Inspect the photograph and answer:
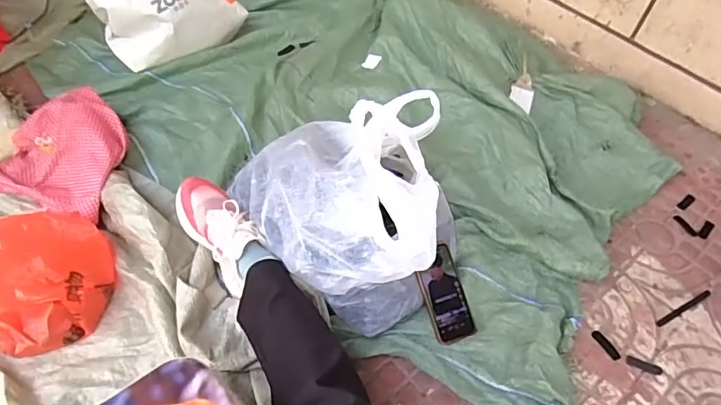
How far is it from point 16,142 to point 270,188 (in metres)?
0.59

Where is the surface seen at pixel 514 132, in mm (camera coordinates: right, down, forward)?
(327, -150, 1070)

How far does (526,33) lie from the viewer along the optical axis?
4.809 ft

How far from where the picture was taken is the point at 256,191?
911 mm

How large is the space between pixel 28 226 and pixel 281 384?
499mm

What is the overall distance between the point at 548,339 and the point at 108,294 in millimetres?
751

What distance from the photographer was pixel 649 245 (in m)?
1.01

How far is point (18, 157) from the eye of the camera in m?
1.02

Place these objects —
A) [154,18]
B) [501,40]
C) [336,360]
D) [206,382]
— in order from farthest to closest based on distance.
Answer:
[501,40], [154,18], [336,360], [206,382]

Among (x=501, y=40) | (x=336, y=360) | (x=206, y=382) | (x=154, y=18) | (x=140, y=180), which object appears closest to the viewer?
(x=206, y=382)

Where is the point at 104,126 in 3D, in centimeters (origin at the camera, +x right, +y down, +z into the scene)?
(-51.9, -15.5, 101.8)

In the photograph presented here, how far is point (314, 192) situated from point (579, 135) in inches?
27.53

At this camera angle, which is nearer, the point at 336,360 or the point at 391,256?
the point at 336,360

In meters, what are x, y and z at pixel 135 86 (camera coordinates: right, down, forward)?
(-0.544, -0.280, 1.213)

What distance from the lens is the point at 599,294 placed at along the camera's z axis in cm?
93.0

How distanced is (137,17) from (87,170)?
0.39 m

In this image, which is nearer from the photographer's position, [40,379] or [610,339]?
[40,379]

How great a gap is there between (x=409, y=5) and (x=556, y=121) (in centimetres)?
50.9

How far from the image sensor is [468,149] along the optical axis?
1087 millimetres

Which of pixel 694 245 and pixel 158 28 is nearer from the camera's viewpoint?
pixel 694 245

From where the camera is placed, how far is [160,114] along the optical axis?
1.18 meters

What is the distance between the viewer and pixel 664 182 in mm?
1097

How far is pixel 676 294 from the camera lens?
37.10 inches
